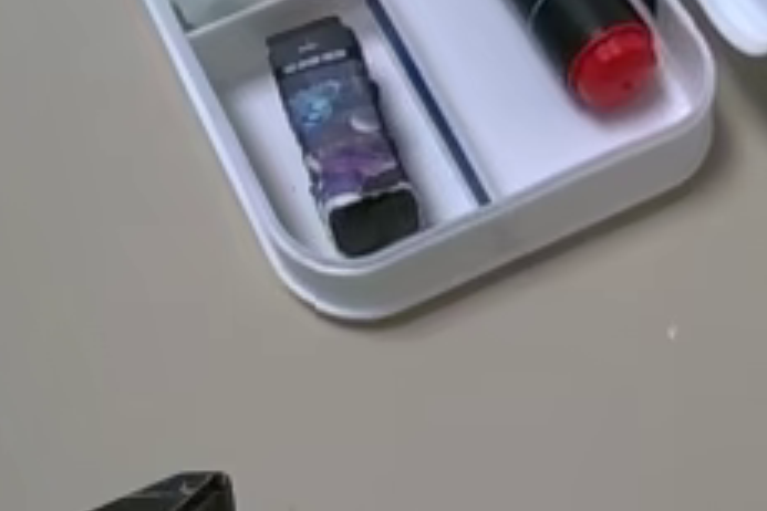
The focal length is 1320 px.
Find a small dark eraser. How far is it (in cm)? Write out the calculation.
Location: (370, 210)
Endpoints: (304, 152), (382, 124)
Size in pixels = √((382 − 304)² + (152 − 124)²) = 83 px
True size ≈ 1.5 cm
Depth = focal length × true size / size in pixels = 1320 × 1.5 / 83 = 23.9 cm
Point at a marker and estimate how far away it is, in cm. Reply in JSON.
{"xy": [589, 31], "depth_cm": 23.5}
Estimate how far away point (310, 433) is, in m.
0.224
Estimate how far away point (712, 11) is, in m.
0.231
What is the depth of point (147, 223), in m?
0.242
